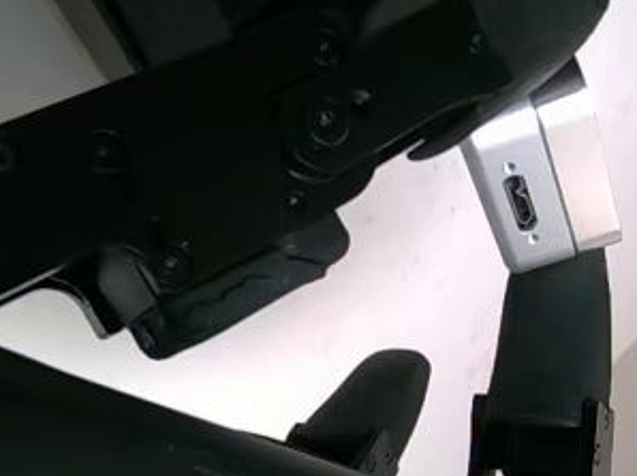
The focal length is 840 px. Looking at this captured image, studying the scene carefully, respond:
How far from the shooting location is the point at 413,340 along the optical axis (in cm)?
41.5

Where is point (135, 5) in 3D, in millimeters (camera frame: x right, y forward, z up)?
(-34, 165, 43)

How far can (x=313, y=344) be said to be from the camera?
1.170 ft

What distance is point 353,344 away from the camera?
379 millimetres

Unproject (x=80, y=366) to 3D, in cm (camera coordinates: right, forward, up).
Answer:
(-7.4, 27.3, -4.1)

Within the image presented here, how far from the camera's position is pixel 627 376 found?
0.713 m

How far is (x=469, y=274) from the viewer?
16.30 inches

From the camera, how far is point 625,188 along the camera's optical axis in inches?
19.05

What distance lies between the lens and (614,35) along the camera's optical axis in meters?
0.371

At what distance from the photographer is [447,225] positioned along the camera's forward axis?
372 mm

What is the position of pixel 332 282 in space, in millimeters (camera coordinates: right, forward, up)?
(6, 338, -18)

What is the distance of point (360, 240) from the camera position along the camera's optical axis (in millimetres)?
335
